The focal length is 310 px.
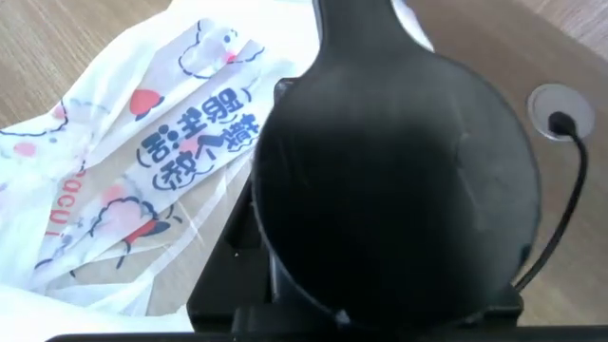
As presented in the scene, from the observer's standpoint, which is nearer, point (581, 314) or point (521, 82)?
point (581, 314)

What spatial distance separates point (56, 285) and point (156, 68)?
0.189m

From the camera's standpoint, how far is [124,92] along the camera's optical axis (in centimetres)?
26.5

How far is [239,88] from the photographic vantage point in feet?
0.933

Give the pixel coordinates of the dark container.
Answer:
(389, 180)

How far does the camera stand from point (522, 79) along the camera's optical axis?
292 millimetres

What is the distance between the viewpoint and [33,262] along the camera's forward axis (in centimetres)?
22.5

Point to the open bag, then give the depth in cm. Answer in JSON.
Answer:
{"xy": [142, 180], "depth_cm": 25.8}

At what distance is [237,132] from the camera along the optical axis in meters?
0.273

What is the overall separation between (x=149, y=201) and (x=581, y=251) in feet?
1.125

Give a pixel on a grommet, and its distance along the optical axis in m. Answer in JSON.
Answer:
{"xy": [557, 108], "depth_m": 0.280}

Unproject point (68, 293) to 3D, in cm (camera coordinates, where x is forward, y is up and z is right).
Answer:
(23.5, -9.5, -18.0)

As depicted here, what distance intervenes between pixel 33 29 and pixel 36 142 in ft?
0.535

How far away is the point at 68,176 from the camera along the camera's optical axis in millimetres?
248

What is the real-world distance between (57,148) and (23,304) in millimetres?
136

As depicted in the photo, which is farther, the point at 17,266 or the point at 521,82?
the point at 521,82

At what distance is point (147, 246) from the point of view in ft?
0.804

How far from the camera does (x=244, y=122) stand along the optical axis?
27.7 cm

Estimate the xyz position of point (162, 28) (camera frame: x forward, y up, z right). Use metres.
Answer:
(0.254, 0.115, -0.116)
